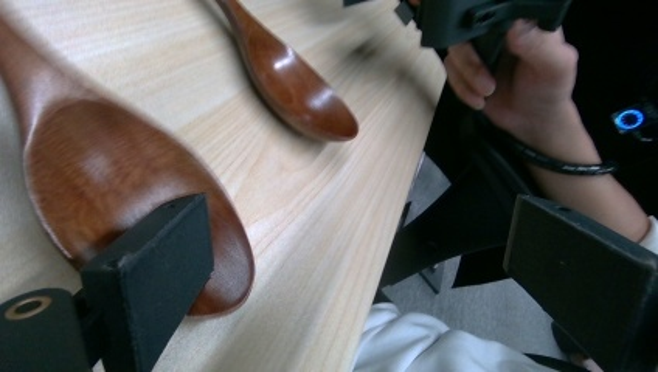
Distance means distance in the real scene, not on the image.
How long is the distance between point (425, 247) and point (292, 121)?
1.077ft

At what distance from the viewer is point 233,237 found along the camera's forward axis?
0.099 m

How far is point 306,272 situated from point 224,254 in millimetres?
45

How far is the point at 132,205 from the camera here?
0.254ft

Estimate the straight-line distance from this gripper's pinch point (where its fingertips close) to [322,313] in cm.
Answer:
4.5

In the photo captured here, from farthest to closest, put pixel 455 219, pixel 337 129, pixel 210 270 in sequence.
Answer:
pixel 455 219, pixel 337 129, pixel 210 270

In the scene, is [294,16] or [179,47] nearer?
[179,47]

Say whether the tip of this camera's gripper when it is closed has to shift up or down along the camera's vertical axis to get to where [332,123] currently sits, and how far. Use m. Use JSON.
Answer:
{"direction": "up", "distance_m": 0.037}

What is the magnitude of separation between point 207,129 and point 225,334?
72 mm

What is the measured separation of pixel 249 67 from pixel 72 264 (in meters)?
0.102

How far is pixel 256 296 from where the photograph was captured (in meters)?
0.112

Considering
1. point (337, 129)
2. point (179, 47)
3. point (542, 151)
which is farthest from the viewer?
point (542, 151)

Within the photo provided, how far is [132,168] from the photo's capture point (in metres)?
0.084

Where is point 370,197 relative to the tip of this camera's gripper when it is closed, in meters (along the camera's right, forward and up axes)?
(0.012, 0.066, 0.001)

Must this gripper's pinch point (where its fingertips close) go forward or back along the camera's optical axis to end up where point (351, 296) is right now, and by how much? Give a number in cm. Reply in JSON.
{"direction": "forward", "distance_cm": 2.7}

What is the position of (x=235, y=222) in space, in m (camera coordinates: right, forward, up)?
(-0.029, 0.102, -0.011)

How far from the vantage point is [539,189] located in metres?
0.306

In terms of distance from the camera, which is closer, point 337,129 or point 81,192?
point 81,192

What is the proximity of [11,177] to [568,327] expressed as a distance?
0.134 metres

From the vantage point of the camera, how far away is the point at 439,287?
54.95 inches

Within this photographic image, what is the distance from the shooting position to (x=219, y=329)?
3.91 inches

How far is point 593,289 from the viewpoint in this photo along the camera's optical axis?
6.8 cm

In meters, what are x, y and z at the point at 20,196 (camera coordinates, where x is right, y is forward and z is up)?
(-0.074, 0.080, -0.002)

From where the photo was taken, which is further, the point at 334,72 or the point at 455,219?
the point at 455,219

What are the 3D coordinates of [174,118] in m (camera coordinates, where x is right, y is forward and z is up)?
(-0.054, 0.118, 0.024)

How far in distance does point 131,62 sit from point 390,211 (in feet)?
0.450

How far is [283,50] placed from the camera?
15.7cm
